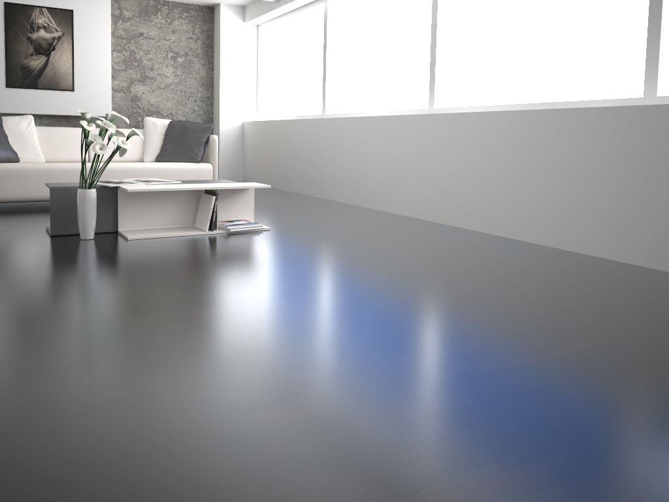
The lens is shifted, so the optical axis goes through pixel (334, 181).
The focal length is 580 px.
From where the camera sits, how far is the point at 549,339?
1.92m

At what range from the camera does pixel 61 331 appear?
1896 mm

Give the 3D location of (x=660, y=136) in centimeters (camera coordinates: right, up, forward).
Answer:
(171, 24, 302)

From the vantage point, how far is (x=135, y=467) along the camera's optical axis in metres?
1.14

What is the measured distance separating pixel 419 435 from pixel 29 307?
1.59 meters

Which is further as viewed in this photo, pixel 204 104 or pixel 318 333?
pixel 204 104

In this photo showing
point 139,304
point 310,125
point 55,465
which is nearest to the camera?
point 55,465

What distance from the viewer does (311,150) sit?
255 inches

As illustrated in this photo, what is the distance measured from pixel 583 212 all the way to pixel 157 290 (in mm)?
2465

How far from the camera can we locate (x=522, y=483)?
111 cm

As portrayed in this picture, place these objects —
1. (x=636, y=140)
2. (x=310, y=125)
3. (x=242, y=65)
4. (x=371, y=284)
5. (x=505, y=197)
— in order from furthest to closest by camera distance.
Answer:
(x=242, y=65) > (x=310, y=125) > (x=505, y=197) > (x=636, y=140) > (x=371, y=284)

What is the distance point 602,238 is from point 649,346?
1544 millimetres

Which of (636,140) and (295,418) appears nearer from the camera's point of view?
(295,418)

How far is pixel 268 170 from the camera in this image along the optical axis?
756cm

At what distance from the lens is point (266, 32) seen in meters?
8.41

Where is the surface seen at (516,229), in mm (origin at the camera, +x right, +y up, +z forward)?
(1230, -323, 3887)

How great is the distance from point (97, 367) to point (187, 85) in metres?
6.98

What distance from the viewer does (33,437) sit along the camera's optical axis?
1236 mm

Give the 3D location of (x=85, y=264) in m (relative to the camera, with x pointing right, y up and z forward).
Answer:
(-1.24, -0.41, 2.87)

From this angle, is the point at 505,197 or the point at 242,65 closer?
the point at 505,197

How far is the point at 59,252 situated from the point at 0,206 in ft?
7.74

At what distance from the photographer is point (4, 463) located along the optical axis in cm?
114

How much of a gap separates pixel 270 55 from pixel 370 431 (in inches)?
301
